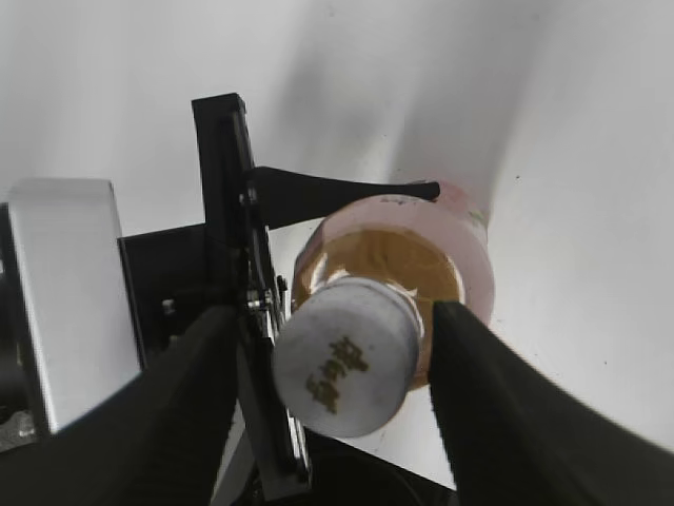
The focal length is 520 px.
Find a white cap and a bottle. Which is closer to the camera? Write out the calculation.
White cap: pixel (348, 348), depth ~ 10.6 cm
Bottle: pixel (390, 255), depth ~ 14.5 cm
Depths: 10.6 < 14.5
Closer: white cap
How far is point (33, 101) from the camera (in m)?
0.375
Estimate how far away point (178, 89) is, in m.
0.346
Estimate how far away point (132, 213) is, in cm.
37.0
